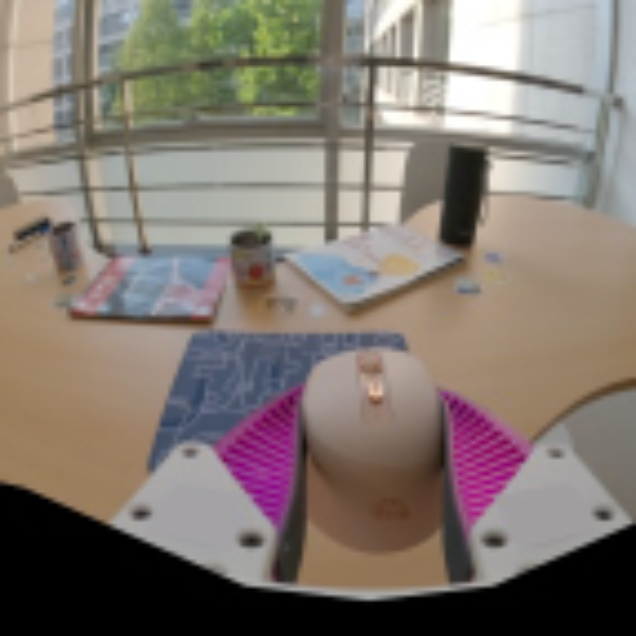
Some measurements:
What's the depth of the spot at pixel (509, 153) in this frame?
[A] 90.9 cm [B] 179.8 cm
[B] 179.8 cm
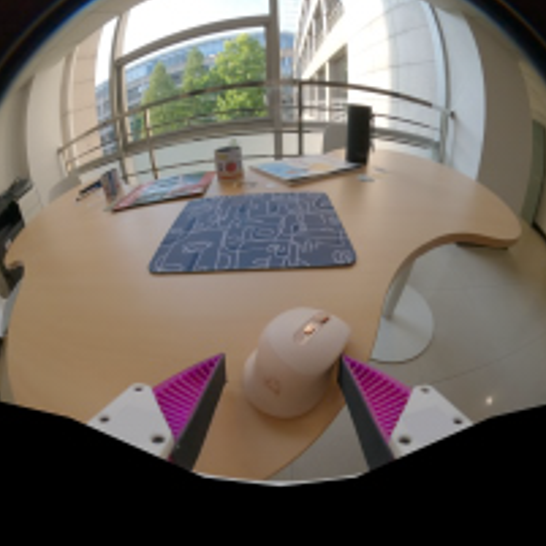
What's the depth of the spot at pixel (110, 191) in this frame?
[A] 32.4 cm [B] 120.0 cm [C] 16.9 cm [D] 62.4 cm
[D] 62.4 cm
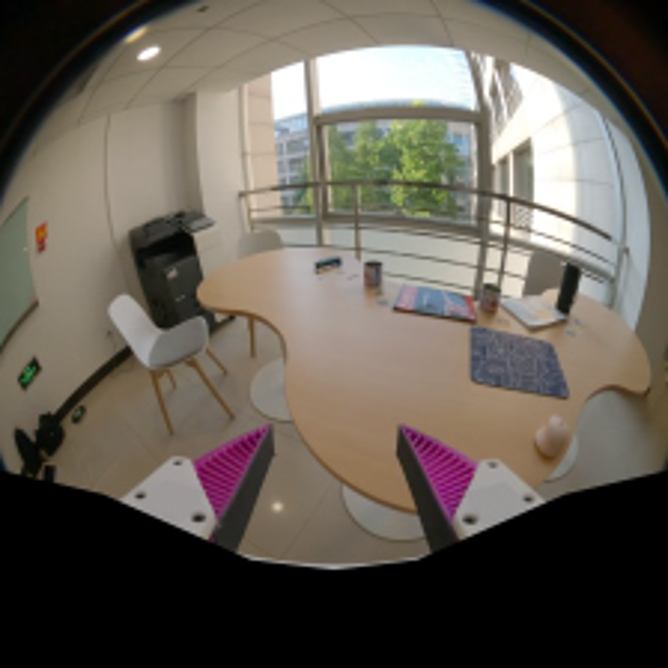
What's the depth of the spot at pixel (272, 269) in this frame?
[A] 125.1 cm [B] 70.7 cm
[A] 125.1 cm
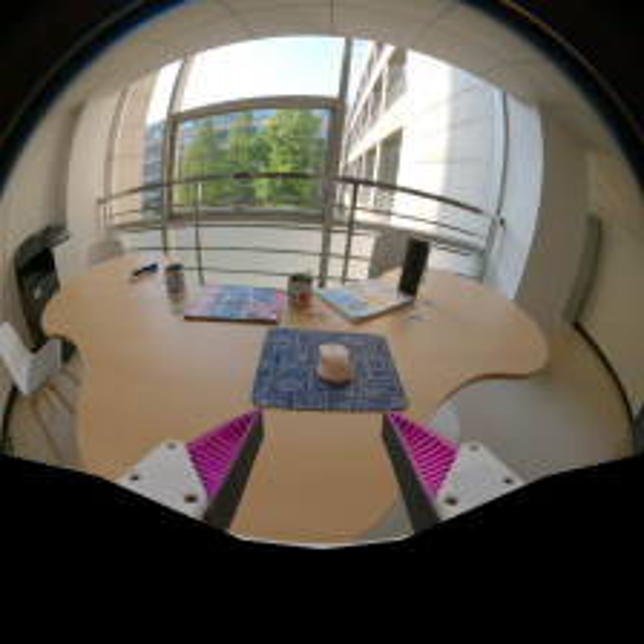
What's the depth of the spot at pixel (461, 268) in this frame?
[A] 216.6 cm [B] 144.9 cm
[A] 216.6 cm
